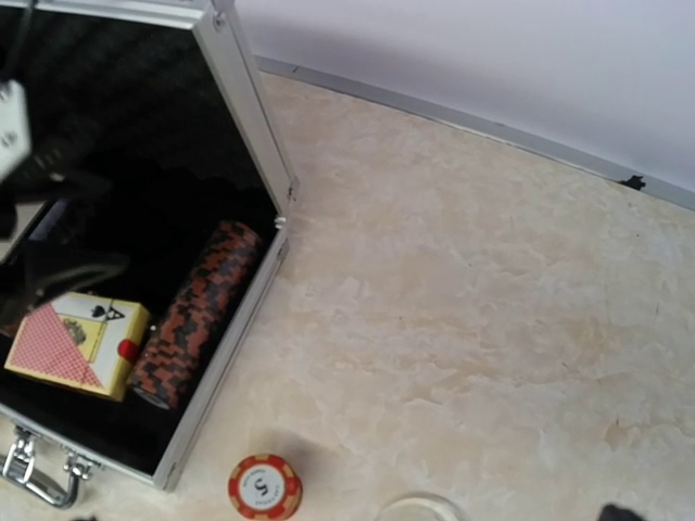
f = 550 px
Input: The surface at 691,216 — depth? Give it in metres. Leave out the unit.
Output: 0.457
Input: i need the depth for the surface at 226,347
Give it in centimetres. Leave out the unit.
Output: 36.4
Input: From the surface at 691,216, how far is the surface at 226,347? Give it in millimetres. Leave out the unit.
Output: 420
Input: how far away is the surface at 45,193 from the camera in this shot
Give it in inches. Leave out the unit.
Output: 12.5
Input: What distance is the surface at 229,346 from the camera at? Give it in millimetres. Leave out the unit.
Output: 369
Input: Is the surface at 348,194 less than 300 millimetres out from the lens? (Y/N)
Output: N.
